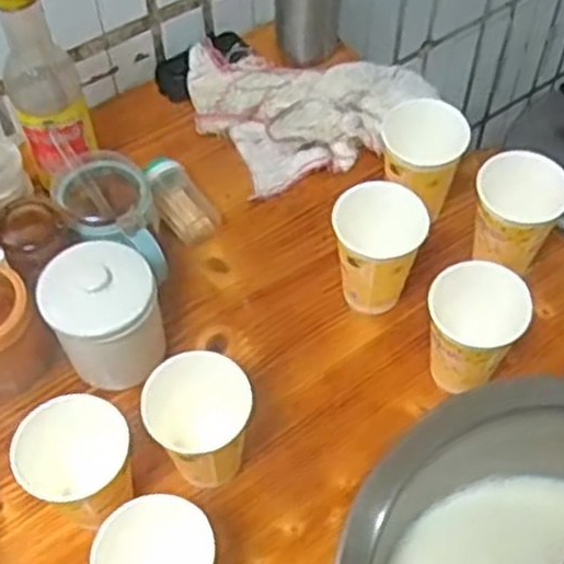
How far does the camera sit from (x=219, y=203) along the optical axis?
0.846m

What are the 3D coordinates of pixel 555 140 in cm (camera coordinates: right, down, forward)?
(39.9, -20.6, 124.5)

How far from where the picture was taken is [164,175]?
32.50 inches

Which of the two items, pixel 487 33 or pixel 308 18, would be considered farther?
pixel 487 33

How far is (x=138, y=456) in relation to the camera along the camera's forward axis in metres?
0.681

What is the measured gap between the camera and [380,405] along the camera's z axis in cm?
72.8

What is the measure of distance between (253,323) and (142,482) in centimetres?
17.4

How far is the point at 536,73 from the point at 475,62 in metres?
0.206

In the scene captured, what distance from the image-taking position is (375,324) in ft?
2.511

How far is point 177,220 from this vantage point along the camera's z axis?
803mm

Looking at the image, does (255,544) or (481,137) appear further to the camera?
(481,137)

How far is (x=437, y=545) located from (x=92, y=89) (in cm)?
58.6

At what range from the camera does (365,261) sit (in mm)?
701

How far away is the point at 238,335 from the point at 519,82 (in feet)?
2.999

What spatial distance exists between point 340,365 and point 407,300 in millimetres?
91

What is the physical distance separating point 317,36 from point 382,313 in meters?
0.343

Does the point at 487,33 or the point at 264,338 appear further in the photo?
the point at 487,33

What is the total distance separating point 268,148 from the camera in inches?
34.39

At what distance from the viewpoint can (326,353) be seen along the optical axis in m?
0.754

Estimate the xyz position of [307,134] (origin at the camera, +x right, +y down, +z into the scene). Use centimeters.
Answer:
(2.5, -14.3, 83.9)

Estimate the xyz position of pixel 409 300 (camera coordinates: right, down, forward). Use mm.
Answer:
(116, 17, 780)

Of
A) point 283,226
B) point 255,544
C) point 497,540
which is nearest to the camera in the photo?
point 497,540

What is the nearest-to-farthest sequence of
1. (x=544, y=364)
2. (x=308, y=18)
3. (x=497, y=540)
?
1. (x=497, y=540)
2. (x=544, y=364)
3. (x=308, y=18)
